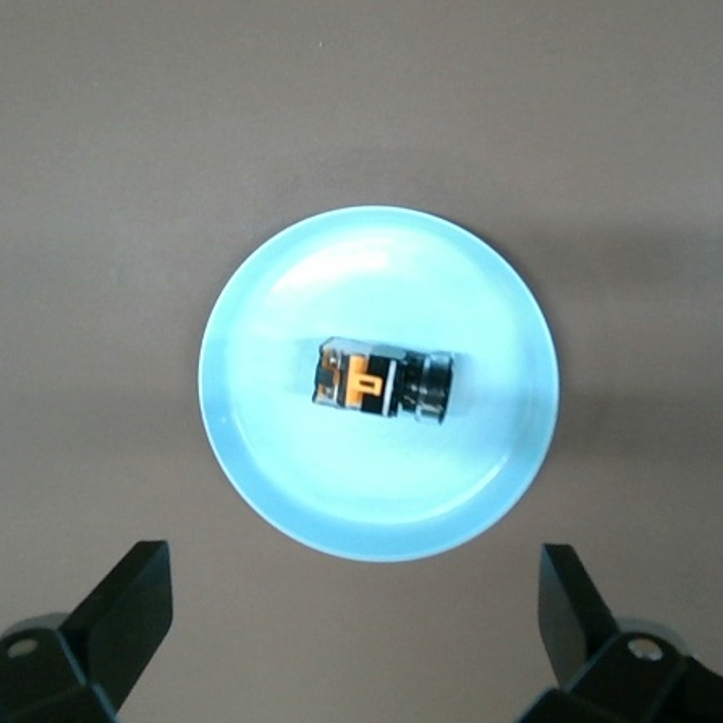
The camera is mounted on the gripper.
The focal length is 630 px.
<question>how far forward must the claw go to be level with the light blue plate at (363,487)
(1) 5.2 cm
(2) 9.6 cm
(3) 17.5 cm</question>
<answer>3</answer>
